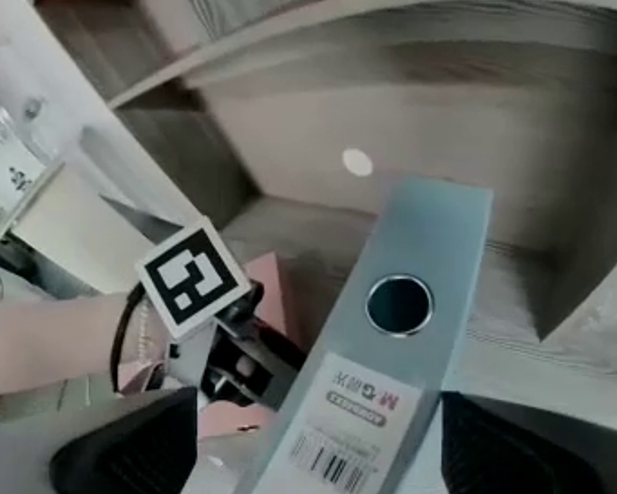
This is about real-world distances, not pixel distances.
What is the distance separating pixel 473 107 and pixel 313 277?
319 millimetres

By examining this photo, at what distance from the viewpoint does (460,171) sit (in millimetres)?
294

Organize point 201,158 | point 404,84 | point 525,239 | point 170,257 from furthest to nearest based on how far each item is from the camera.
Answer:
point 201,158, point 525,239, point 404,84, point 170,257

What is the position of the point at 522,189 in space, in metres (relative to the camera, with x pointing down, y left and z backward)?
(-0.068, -0.241, -0.260)

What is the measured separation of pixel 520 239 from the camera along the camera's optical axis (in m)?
0.313

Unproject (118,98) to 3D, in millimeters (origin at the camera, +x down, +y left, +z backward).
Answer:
(-223, 282, -333)

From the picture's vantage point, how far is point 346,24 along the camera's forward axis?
0.722 feet

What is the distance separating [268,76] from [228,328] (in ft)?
1.063

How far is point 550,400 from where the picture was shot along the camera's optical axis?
0.211 m

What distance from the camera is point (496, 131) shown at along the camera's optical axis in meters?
0.230

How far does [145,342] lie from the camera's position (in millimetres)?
195

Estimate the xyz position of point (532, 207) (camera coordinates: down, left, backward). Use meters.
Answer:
(-0.049, -0.264, -0.267)

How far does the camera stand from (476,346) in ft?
0.918

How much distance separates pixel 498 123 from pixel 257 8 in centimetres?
28.9

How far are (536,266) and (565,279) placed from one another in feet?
0.205

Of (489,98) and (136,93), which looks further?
(136,93)

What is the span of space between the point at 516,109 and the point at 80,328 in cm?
43.0

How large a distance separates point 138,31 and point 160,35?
4.2cm

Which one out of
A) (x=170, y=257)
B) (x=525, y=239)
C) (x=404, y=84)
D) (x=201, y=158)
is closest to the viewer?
(x=170, y=257)

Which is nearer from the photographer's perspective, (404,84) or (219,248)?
(219,248)

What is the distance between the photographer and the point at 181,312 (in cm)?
17.1

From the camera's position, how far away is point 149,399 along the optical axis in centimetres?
6.9

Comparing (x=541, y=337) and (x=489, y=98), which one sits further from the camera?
(x=541, y=337)
